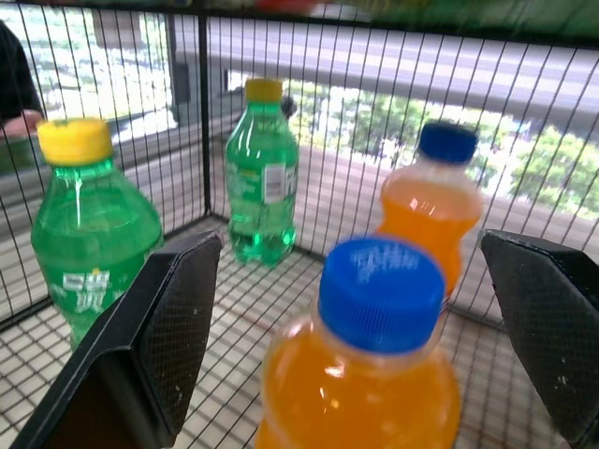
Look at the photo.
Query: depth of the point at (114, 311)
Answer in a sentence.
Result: From the lens, the point at (114, 311) is about 0.064 metres away.
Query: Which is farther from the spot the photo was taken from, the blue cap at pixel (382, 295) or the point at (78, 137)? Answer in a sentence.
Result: Between the blue cap at pixel (382, 295) and the point at (78, 137), the more distant from the lens is the point at (78, 137).
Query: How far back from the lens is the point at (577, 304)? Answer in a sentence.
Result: Relative to the camera, the point at (577, 304) sits at a depth of 0.066 metres.
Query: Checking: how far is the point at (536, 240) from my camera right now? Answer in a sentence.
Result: The camera sees the point at (536, 240) at a depth of 0.086 metres.
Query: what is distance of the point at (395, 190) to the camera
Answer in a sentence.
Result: Relative to the camera, the point at (395, 190) sits at a depth of 0.208 metres.
